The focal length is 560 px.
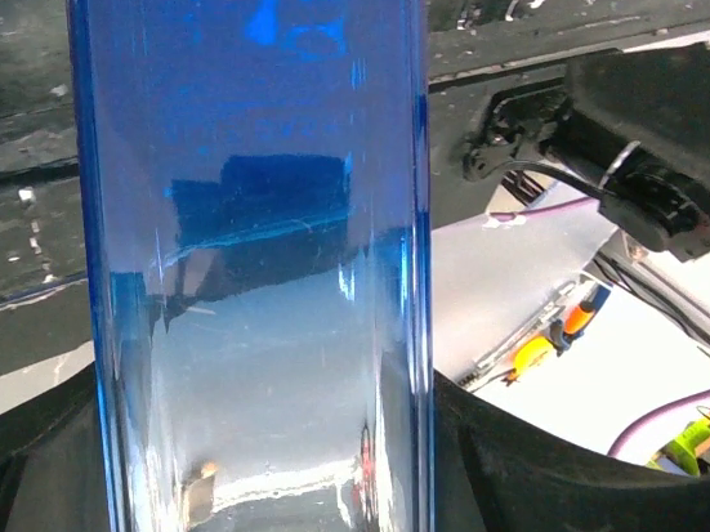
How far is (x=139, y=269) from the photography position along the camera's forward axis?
0.09 m

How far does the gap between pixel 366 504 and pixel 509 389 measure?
3.223 feet

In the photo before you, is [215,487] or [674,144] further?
[674,144]

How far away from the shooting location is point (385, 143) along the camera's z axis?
3.59 inches

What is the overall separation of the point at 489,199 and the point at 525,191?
0.158ft

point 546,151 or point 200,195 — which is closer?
point 200,195

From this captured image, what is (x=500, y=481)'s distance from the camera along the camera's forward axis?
0.07m

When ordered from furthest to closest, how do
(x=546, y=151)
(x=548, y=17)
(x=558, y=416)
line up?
(x=558, y=416) → (x=546, y=151) → (x=548, y=17)

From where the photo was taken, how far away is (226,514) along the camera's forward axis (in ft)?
0.30

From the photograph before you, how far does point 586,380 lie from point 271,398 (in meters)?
0.96

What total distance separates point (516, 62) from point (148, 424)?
0.36 metres

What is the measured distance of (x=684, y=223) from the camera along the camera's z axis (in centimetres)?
38.2

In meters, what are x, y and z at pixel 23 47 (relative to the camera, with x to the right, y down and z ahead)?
(-0.122, -0.081, 0.192)

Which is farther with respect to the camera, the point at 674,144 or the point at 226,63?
the point at 674,144

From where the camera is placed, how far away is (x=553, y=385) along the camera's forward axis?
1.00 metres

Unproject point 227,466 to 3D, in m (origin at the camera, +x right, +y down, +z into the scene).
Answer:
(-0.022, 0.034, 0.091)

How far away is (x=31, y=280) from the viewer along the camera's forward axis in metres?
0.26

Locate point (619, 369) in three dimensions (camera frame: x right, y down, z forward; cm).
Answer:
(39.7, 15.8, 90.2)

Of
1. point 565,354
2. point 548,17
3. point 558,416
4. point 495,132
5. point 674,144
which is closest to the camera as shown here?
point 674,144

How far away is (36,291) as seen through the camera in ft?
0.88

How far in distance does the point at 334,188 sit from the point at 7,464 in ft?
0.20

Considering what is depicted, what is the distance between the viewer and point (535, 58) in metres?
0.40
